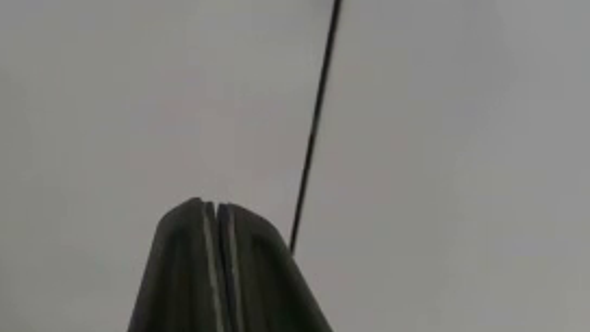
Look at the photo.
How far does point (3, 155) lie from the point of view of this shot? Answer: Approx. 17.5 inches.
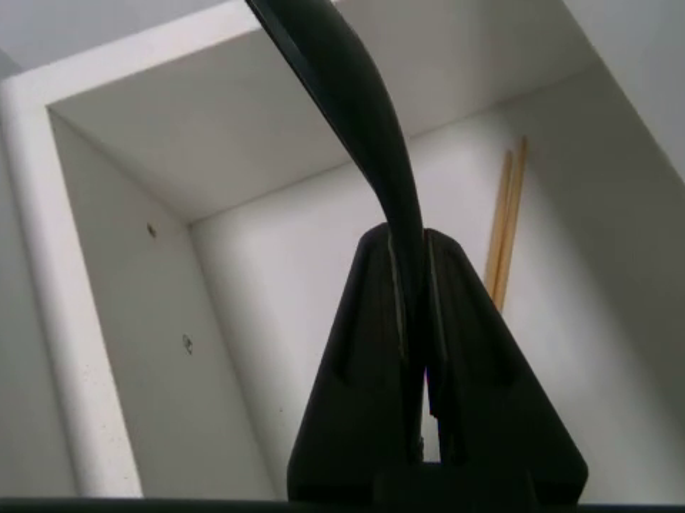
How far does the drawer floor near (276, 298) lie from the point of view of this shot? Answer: Approx. 11.3 inches.
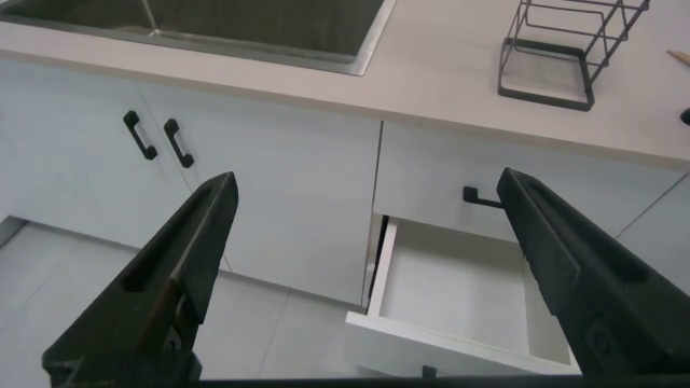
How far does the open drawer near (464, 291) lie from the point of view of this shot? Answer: Approx. 27.3 inches.
